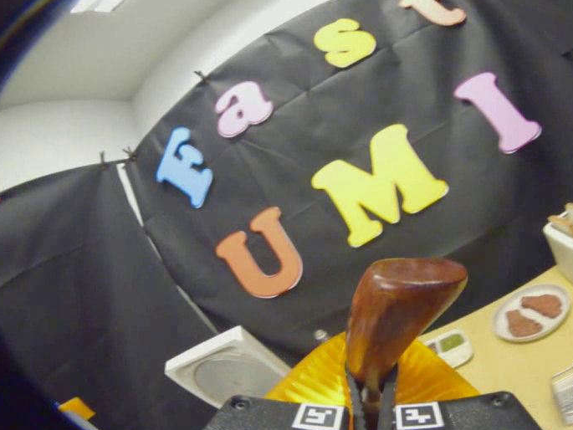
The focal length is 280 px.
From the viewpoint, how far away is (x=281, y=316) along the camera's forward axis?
0.927m

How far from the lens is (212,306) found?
965 millimetres

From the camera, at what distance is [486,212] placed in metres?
0.616

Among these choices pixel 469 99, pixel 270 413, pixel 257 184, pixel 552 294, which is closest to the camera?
pixel 270 413

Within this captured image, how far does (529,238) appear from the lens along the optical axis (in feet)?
1.802

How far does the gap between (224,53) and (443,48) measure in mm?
966

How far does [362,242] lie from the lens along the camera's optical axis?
2.628ft

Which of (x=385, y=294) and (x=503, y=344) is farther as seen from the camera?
(x=503, y=344)

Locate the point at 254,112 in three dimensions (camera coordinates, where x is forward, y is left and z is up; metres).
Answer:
(0.932, 0.141, 0.425)

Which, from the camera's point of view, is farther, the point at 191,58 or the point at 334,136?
the point at 191,58

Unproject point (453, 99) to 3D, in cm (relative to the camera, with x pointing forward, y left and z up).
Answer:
(65.2, -49.4, 43.0)

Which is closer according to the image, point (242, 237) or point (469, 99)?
point (469, 99)

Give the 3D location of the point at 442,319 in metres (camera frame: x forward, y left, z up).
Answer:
(0.678, -0.471, -0.381)

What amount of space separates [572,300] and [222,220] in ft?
3.680

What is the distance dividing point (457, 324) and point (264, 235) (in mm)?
700

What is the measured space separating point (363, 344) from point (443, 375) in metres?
0.040

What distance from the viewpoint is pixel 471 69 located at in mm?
604

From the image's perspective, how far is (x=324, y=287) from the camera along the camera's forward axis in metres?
0.856

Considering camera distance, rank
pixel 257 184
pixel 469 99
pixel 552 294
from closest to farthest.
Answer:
1. pixel 552 294
2. pixel 469 99
3. pixel 257 184

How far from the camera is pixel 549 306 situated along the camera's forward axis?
342 mm

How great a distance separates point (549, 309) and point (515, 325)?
9.2 cm

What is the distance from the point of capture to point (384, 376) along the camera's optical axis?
82 millimetres

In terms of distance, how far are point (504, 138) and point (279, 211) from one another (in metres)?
0.784
